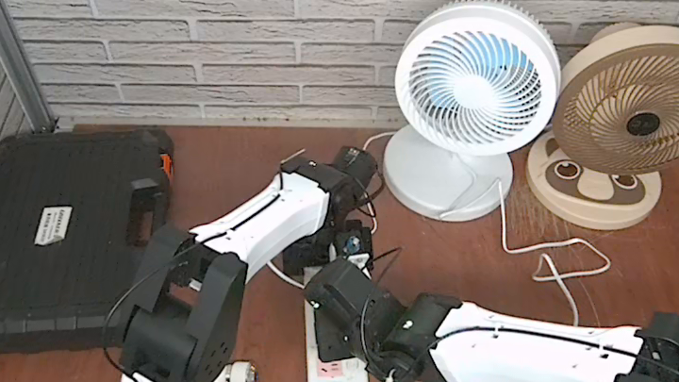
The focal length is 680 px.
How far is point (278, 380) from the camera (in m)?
0.927
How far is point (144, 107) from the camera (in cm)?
124.3
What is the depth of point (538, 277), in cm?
101.9
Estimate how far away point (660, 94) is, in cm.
90.8
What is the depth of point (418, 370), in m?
0.637
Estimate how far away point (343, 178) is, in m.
0.776
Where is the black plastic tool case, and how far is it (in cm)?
(61, 232), 98.5 cm
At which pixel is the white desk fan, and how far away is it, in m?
(475, 78), 0.908 m
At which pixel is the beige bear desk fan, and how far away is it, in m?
(635, 106), 0.923 m
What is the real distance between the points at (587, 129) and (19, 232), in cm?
82.4
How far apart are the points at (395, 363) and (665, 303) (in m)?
0.572
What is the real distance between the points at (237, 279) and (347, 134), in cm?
66.6
